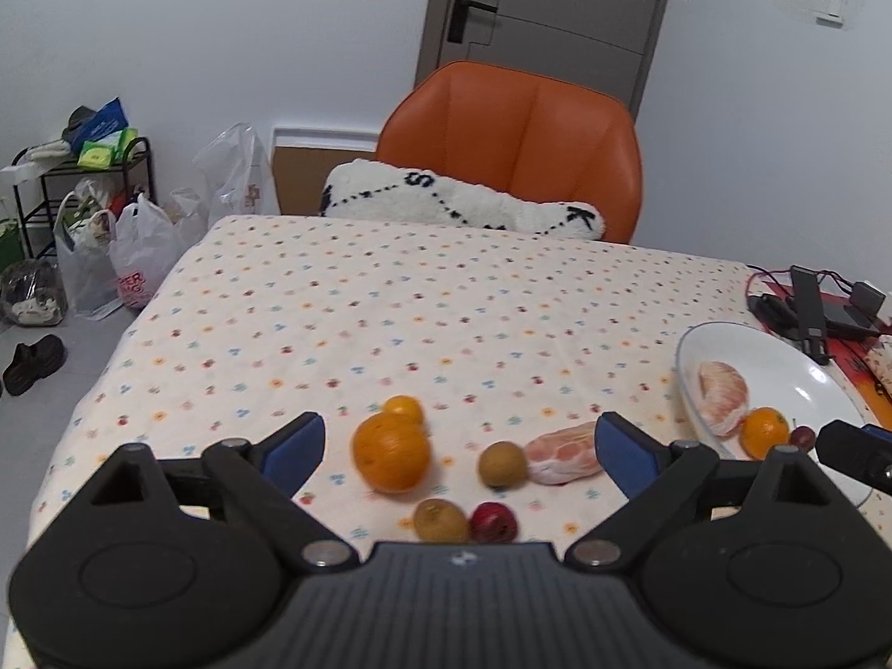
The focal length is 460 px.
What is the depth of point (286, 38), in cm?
131.3
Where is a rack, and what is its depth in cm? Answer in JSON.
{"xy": [88, 168], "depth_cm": 116.2}
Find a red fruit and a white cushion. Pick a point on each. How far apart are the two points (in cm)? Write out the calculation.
Red fruit: at (494, 522), depth ≈ 20.4 cm
White cushion: at (462, 201), depth ≈ 74.2 cm
Offset in the image plane ≈ 27.7 cm
Depth offset = 74.2 − 20.4 = 53.8 cm
Distance = √(offset in the image plane² + depth offset²) = √(27.7² + 53.8²) = 60.5 cm
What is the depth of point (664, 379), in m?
0.346
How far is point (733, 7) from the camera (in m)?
1.050
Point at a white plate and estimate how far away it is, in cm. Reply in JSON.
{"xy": [778, 366], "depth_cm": 35.0}
